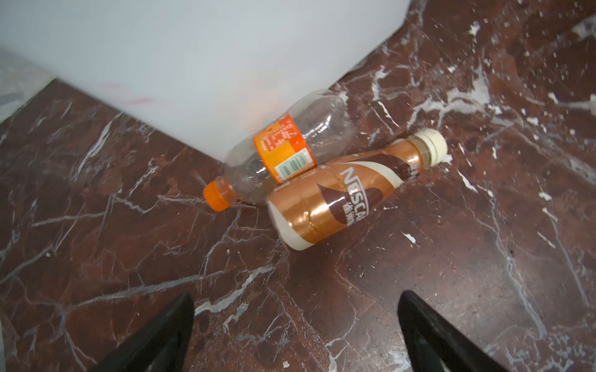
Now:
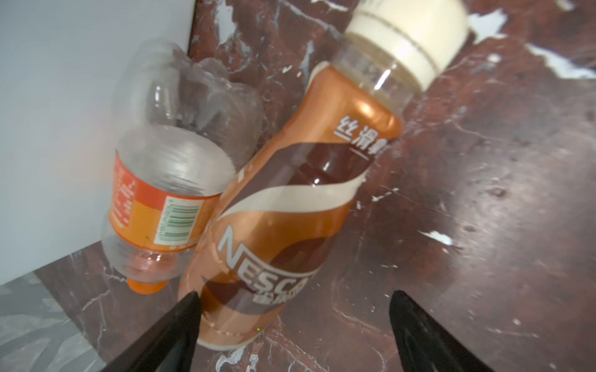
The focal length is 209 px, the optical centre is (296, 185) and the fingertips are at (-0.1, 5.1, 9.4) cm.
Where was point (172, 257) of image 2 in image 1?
[270, 182]
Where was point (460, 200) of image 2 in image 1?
[423, 222]
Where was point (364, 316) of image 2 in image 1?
[354, 280]
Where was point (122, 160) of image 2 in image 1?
[293, 121]
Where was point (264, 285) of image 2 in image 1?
[355, 200]
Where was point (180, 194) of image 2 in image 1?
[310, 150]
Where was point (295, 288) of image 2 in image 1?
[362, 213]
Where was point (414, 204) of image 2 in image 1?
[403, 217]
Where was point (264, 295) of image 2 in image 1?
[349, 206]
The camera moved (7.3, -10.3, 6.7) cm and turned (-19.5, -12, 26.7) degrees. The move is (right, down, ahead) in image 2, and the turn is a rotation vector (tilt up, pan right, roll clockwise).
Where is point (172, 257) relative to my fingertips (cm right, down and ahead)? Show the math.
Same point in image 1: (270, 182)
Lens distortion: small
Without the rotation = (270, 182) rotated by (19.5, 12, -26.7) degrees = (297, 113)
Disparity in y = 113 - 257 = -144 px
Pixels from centre = 113 - 185 = -72 px
Depth = (focal length * move down - pixels from centre * move ahead) / disparity = (209 * (-10.3) - (-72) * 6.7) / (-144) = (-2152.7 - (-482.4)) / (-144) = -1670.3 / (-144) = 11.6 cm
Right of the camera ~ -6.9 cm
Down from the camera ~ 3.8 cm
From the fingertips = (right, down, depth) - fingertips = (-6.9, 3.8, 11.6) - (-0.1, 5.1, 9.4) = (-6.8, -1.3, 2.2) cm
Would the fingertips close on that exact spot? no
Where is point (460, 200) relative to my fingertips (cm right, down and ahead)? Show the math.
Same point in image 1: (423, 222)
Lens distortion: small
Without the rotation = (423, 222) rotated by (19.5, 12, -26.7) degrees = (487, 65)
Disparity in y = 65 - 200 = -135 px
Pixels from centre = 65 - 185 = -120 px
Depth = (focal length * move down - pixels from centre * move ahead) / disparity = (209 * (-10.3) - (-120) * 6.7) / (-135) = (-2152.7 - (-804)) / (-135) = -1348.7 / (-135) = 10.0 cm
Right of the camera = (x - centre x) * depth / focal length = (460 - 296) * 10.0 / 209 = 7.8 cm
Down from the camera = (y - centre y) * depth / focal length = (200 - 185) * 10.0 / 209 = 0.7 cm
From the fingertips = (right, down, depth) - fingertips = (7.8, 0.7, 10.0) - (-0.1, 5.1, 9.4) = (7.9, -4.4, 0.6) cm
Would the fingertips close on that exact spot? no
